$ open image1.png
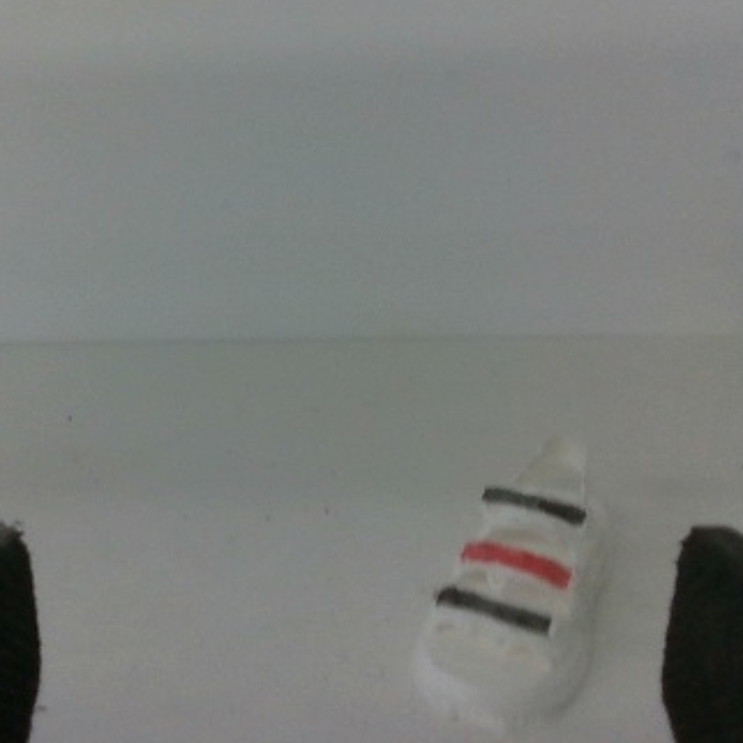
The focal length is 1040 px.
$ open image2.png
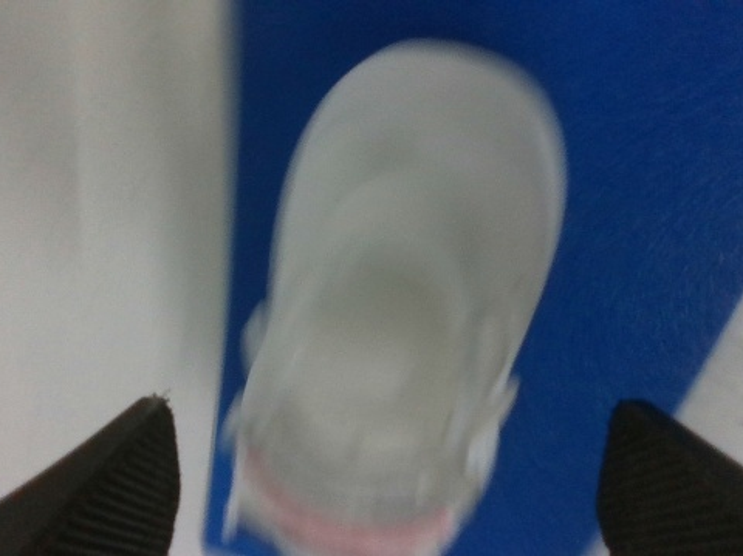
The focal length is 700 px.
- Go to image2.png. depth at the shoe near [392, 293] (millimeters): 152
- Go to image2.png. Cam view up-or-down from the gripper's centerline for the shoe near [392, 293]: up
